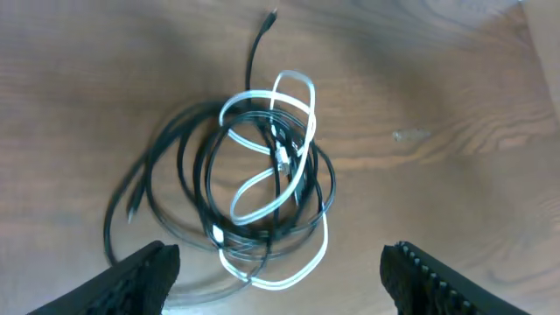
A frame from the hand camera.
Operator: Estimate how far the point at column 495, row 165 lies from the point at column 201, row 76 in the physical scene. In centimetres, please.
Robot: 51.9 centimetres
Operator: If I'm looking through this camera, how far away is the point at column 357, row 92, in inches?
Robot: 15.3 inches
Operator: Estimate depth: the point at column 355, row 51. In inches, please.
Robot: 15.9 inches
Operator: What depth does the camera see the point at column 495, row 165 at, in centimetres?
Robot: 50.3 centimetres
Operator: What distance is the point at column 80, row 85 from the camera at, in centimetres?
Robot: 24.5 centimetres
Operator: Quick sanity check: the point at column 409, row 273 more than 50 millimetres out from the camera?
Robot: yes
